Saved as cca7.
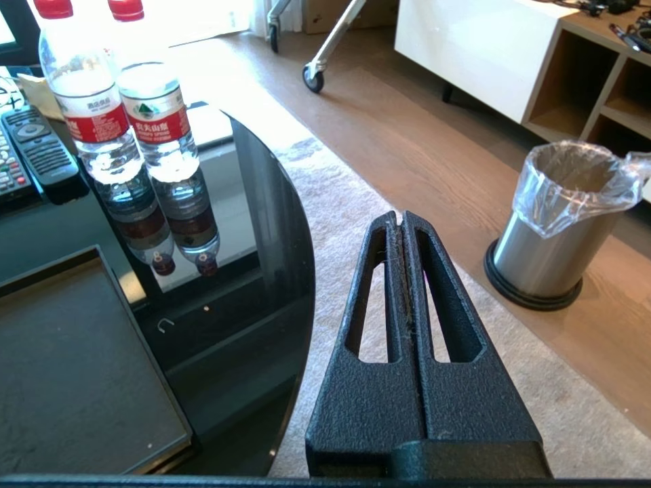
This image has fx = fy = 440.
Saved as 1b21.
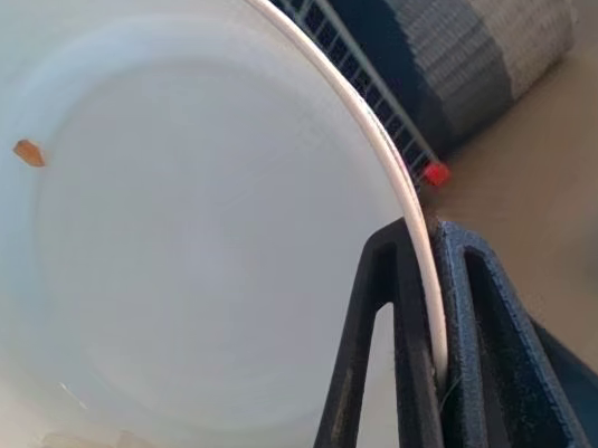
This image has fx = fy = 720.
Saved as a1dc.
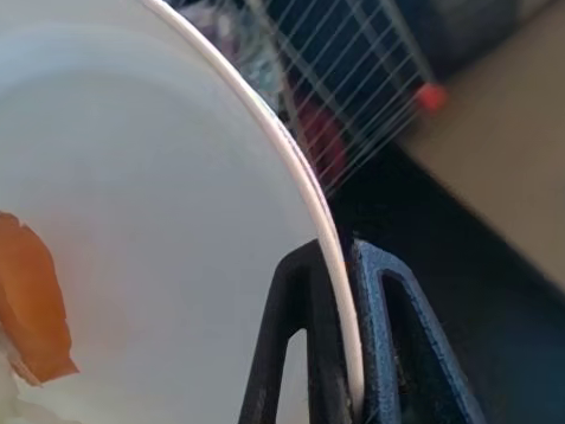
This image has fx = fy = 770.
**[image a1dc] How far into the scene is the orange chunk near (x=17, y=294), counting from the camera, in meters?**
0.15 meters or so.

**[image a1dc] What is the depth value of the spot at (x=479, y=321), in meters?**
Approximately 0.96 meters.

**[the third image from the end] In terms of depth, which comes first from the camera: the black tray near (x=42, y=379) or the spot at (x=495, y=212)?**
The black tray near (x=42, y=379) is nearer.

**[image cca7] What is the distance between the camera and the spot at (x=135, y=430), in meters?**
Looks like 0.36 meters.

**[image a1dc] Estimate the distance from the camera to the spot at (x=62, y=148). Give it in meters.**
0.15 meters from the camera.

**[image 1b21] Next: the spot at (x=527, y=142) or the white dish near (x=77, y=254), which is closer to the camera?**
The white dish near (x=77, y=254) is in front.

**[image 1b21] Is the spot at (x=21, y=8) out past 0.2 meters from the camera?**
No.

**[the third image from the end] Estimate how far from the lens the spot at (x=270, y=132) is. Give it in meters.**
1.45 meters, roughly.

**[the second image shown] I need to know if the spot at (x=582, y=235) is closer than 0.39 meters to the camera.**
No.

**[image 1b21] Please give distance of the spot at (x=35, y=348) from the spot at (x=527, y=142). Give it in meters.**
Around 1.07 meters, point to point.

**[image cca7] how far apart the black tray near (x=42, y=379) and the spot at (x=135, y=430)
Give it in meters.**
0.10 meters or so.

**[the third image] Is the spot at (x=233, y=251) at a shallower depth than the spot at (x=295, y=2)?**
Yes.

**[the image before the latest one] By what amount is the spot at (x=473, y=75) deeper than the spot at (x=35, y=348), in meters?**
The gap is 0.93 meters.

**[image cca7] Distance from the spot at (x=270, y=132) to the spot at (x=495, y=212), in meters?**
Around 0.74 meters, point to point.

